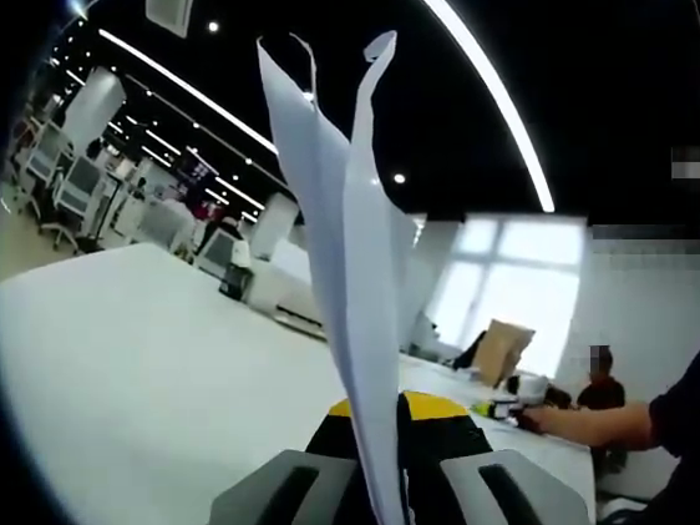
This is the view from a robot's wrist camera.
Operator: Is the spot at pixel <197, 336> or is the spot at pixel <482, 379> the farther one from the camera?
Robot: the spot at pixel <482, 379>
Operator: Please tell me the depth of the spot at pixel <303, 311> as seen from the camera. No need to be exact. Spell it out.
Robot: eighty-seven centimetres
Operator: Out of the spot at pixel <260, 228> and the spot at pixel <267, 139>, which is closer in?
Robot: the spot at pixel <267, 139>
